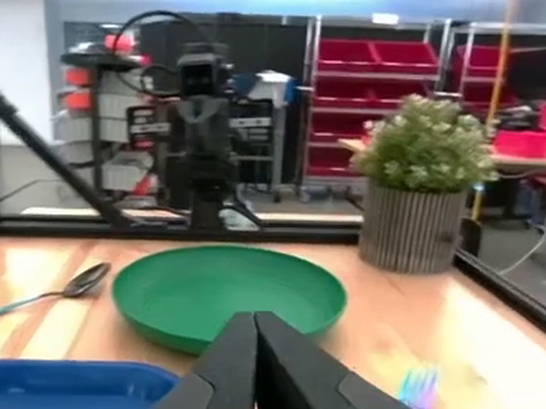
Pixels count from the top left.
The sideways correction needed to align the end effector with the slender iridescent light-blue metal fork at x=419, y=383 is 170 millimeters to the right.
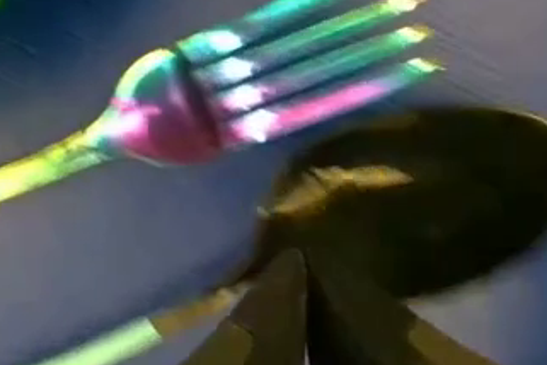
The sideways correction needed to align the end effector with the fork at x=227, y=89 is 15 millimeters to the left.
